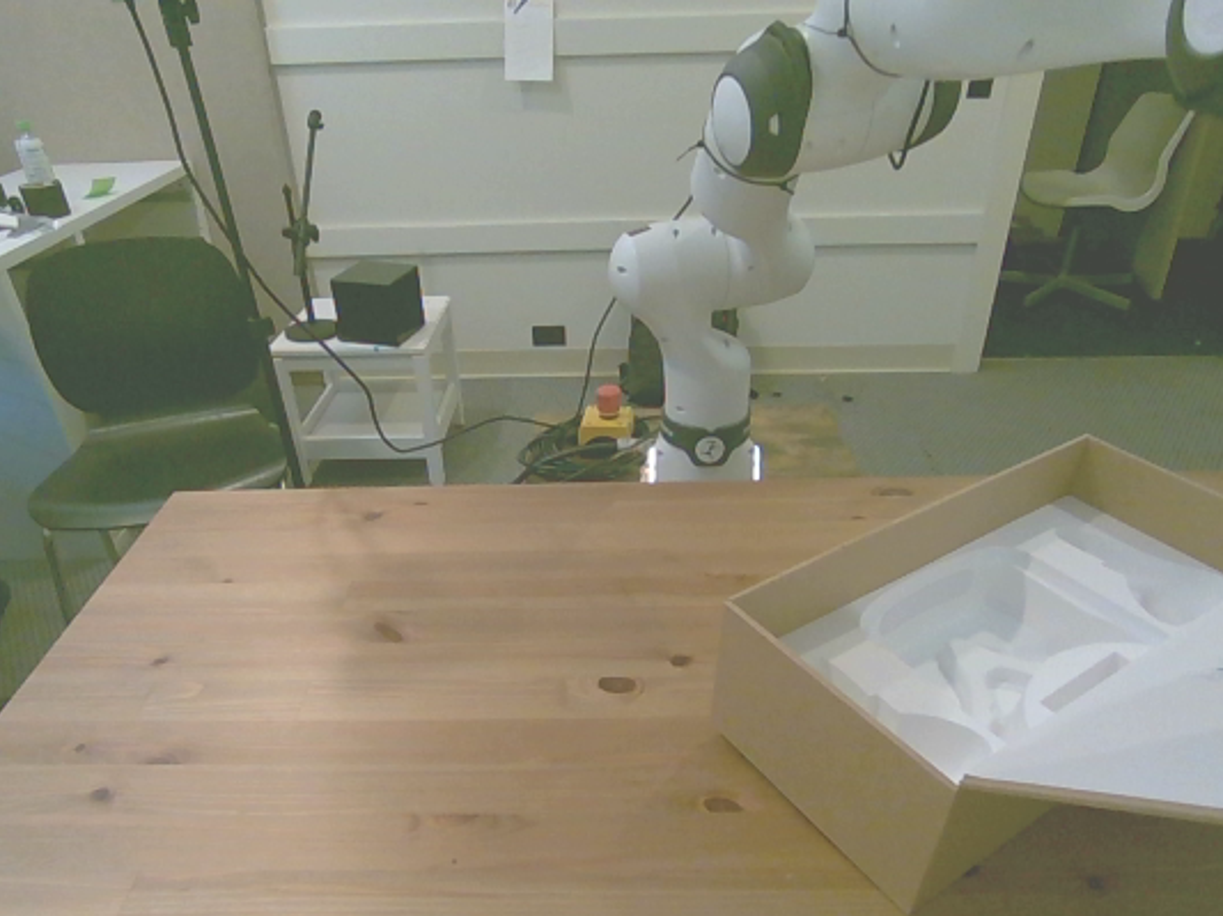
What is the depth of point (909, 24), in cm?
60.3
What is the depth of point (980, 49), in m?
0.586
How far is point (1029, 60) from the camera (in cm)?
59.1
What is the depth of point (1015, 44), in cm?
58.0
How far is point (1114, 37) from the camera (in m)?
0.571
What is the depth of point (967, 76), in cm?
61.8
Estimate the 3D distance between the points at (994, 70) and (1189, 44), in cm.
18.7
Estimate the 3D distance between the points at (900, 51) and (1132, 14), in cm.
13.9
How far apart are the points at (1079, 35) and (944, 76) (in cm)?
8.5
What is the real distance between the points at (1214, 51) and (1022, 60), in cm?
19.5
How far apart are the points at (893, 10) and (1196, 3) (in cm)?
23.0
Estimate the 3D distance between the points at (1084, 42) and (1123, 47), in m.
0.024
